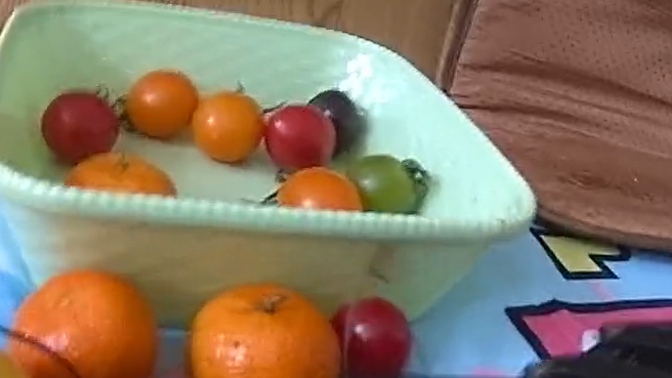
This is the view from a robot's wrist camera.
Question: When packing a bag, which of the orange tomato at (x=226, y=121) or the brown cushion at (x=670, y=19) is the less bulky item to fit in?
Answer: the orange tomato

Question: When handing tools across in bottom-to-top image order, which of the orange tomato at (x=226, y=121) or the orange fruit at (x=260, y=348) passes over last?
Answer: the orange tomato

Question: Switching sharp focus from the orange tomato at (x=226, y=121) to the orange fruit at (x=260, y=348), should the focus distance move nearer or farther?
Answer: nearer

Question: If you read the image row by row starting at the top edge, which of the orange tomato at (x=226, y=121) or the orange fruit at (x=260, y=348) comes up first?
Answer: the orange tomato

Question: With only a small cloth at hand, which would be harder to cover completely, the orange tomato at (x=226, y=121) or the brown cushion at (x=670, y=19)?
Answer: the brown cushion

